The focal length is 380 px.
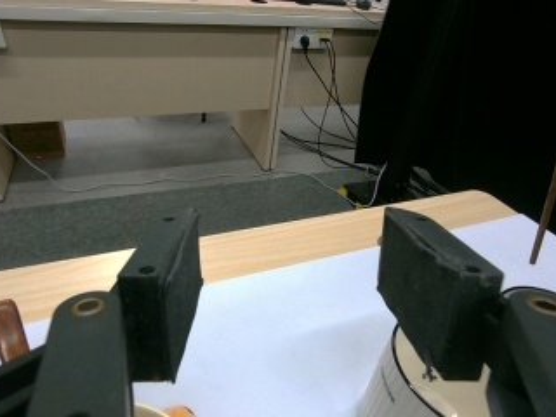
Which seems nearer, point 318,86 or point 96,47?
point 96,47

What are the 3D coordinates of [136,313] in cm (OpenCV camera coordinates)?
(-2.7, 2.0, 7.0)

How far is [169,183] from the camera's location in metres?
1.720

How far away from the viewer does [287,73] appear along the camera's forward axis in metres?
1.647

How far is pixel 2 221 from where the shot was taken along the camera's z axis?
1367mm

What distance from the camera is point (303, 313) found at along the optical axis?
14.72 inches

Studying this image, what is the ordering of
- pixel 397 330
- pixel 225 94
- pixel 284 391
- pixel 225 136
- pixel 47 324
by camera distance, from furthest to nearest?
pixel 225 136 → pixel 225 94 → pixel 47 324 → pixel 284 391 → pixel 397 330

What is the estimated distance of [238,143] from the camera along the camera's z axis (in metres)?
2.128

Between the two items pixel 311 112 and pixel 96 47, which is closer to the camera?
pixel 96 47

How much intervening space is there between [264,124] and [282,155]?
288 millimetres

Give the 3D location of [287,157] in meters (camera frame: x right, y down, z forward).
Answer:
(0.049, -0.279, 2.064)

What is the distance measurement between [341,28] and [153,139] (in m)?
1.120

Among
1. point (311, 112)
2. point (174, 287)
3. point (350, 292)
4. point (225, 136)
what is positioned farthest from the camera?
point (311, 112)

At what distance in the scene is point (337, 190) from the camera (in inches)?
72.60

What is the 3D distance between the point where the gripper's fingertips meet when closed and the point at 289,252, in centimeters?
36.3

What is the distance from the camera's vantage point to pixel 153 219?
4.902 ft

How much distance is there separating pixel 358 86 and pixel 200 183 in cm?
88.6

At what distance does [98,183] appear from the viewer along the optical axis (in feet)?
5.416

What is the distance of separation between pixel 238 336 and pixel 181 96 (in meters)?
1.360

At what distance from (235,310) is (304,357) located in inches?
3.15

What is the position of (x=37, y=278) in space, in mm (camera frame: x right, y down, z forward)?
(-259, 76, 390)

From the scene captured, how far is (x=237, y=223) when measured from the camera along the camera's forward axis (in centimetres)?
154.0

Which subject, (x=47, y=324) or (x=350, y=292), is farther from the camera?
(x=350, y=292)

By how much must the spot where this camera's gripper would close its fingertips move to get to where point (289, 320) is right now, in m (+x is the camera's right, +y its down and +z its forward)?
(0.007, 0.101, 0.251)

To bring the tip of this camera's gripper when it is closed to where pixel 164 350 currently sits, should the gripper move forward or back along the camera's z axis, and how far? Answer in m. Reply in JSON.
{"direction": "back", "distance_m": 0.042}

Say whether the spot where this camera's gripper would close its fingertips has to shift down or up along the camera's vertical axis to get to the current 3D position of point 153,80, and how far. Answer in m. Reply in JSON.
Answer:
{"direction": "up", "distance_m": 0.503}

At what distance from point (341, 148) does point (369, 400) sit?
2032 millimetres
